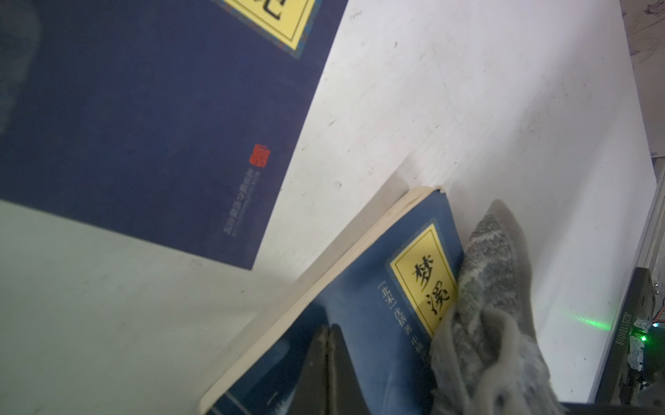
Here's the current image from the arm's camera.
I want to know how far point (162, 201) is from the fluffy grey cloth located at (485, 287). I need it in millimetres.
148 millimetres
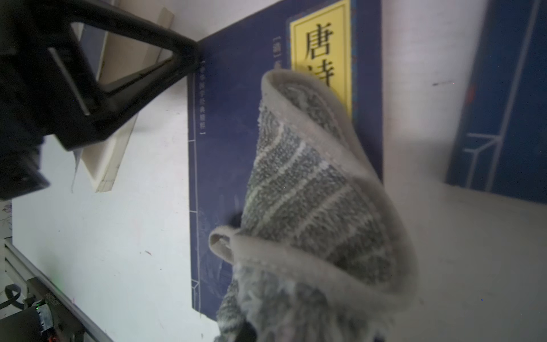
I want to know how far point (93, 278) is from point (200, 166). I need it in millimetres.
231 millimetres
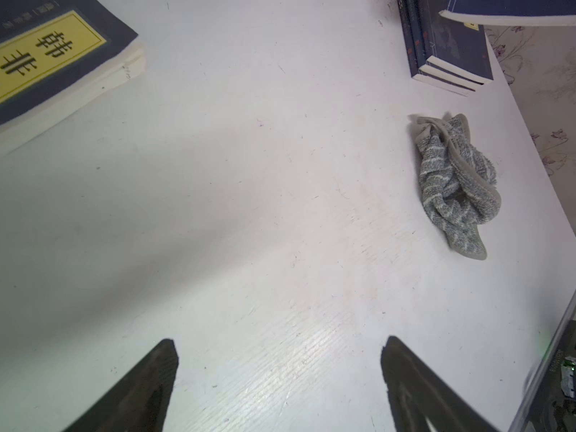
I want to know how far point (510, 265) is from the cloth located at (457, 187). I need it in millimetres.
172 millimetres
